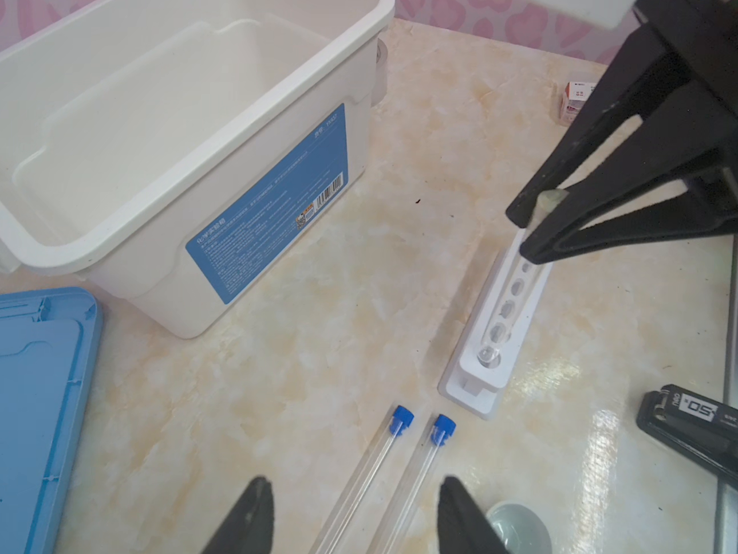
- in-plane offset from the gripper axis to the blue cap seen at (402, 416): 4 centimeters right and 14 centimeters down
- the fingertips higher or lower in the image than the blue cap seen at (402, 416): lower
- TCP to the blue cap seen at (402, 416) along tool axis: 17 centimeters
